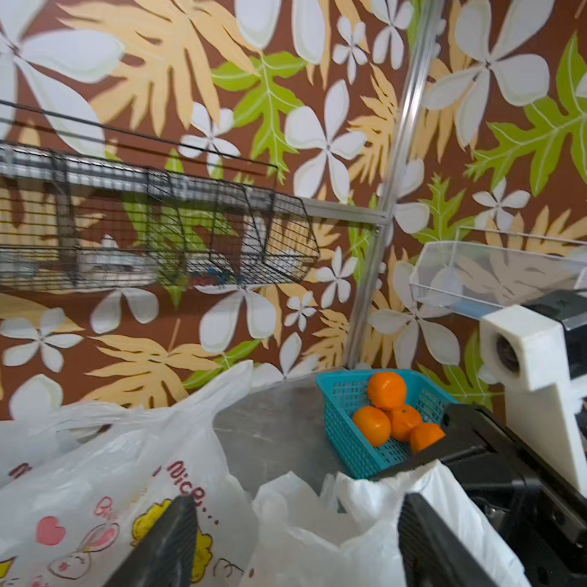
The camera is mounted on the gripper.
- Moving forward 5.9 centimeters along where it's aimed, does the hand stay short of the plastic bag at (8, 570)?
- yes
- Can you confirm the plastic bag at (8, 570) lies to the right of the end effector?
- no
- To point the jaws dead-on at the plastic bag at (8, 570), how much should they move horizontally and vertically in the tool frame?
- left by 26.5 centimeters, then down by 25.6 centimeters
